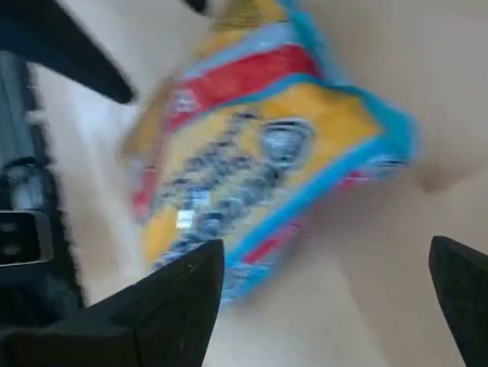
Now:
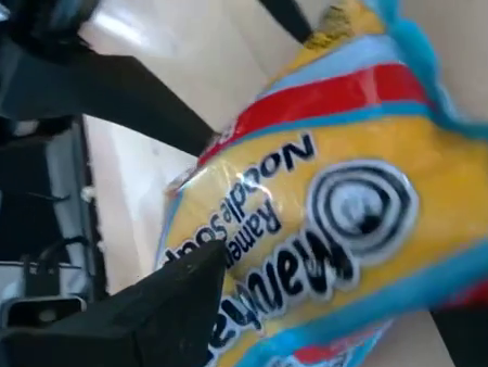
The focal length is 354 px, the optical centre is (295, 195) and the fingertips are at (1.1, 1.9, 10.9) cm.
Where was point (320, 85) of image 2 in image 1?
[244, 61]
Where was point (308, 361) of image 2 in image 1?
[254, 257]
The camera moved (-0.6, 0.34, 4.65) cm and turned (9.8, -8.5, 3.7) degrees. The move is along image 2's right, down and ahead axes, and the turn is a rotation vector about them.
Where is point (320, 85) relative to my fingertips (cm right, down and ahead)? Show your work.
Same point in image 1: (244, 61)
Lens distortion: small
Without the rotation = (244, 61) rotated by (-9.8, 8.5, -3.7) degrees = (292, 129)
Parallax in y = 129 − 85 = 44 px
Pixels from centre = 129 − 195 = -66 px
Depth = (focal length × move down − pixels from centre × move ahead) ÷ parallax = (354 × 0.34 − (-66) × 4.65) ÷ 44 = (120.36 − (-306.9)) ÷ 44 = 427.26 ÷ 44 = 9.7 cm
Right of the camera = (x − centre x) × depth ÷ focal length = (320 − 295) × 9.7 ÷ 354 = 0.7 cm
Down from the camera = (y − centre y) × depth ÷ focal length = (85 − 195) × 9.7 ÷ 354 = -3.0 cm
From the fingertips = (right, down, depth) − fingertips = (0.7, -3.0, 9.7) − (1.1, 1.9, 10.9) = (-0.4, -4.9, -1.2) cm
Between the fingers? no
